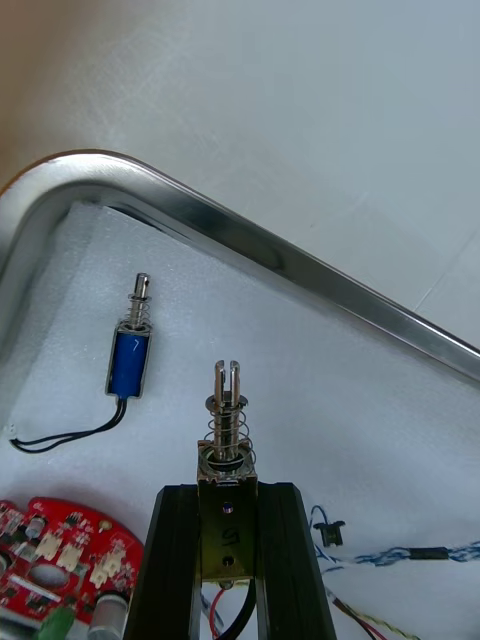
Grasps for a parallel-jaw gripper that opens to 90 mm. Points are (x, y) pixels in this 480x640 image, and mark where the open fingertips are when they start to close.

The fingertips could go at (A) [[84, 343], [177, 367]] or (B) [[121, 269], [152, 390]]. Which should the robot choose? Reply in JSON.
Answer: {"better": "A", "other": "slips"}

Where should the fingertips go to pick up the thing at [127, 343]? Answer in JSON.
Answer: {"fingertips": [[84, 349], [174, 371]]}

